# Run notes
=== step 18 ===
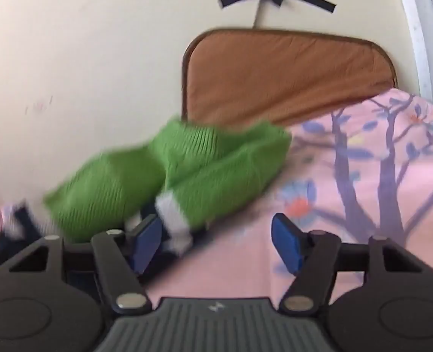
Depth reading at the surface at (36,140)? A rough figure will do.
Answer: Estimated at 46 centimetres.
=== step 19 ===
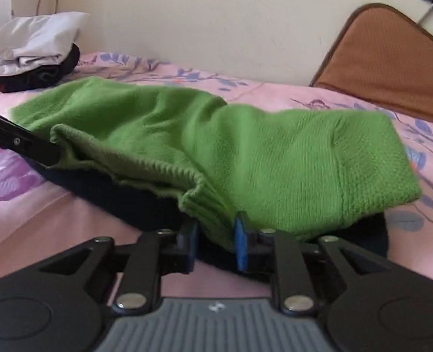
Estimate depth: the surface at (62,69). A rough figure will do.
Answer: Estimated at 49 centimetres.
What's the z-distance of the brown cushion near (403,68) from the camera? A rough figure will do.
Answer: I'd say 39 centimetres.
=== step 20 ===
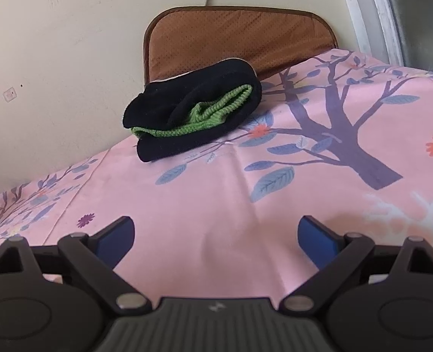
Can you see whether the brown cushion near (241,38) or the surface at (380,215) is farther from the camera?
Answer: The brown cushion near (241,38) lies farther out.
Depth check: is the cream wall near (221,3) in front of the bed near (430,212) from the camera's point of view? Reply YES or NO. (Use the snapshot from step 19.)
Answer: NO
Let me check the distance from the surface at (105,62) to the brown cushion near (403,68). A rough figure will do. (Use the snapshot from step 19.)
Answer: approx 74 centimetres
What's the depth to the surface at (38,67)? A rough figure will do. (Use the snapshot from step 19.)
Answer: It's 46 centimetres away.
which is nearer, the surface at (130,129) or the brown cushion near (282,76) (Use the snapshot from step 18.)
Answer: The brown cushion near (282,76) is closer to the camera.
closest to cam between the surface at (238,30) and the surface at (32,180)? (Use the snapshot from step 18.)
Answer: I'd say the surface at (238,30).
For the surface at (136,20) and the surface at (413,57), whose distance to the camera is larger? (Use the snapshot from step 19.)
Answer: Looks like the surface at (136,20).
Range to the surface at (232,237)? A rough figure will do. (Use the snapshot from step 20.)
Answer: The camera is 19 centimetres from the surface at (232,237).
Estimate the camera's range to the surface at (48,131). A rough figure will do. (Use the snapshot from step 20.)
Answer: Depth: 52 centimetres.
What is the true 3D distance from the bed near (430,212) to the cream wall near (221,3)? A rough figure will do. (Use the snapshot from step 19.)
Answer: About 52 centimetres.
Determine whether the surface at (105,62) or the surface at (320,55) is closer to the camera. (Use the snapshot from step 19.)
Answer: Looks like the surface at (320,55).
